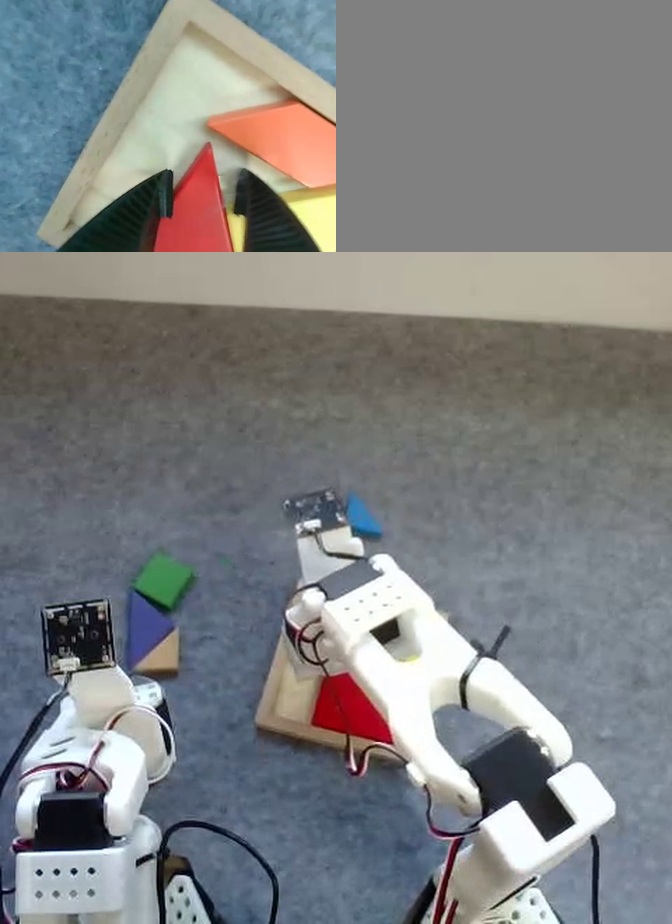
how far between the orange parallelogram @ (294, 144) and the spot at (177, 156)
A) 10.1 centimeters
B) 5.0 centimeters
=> B)
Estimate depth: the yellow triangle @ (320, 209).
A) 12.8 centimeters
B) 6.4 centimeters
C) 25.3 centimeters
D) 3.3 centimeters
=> A)
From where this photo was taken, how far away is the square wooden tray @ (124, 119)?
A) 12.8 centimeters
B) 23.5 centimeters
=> A)
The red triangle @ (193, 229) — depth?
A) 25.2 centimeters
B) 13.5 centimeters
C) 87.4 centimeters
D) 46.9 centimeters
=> B)
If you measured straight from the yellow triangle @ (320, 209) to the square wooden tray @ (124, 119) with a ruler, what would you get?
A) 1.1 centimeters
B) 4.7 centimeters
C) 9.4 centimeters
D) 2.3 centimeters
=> C)
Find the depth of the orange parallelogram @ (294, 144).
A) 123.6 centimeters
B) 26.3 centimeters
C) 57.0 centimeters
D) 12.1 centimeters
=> D)
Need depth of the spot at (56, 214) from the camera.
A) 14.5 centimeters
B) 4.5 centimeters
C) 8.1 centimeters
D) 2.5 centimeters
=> A)
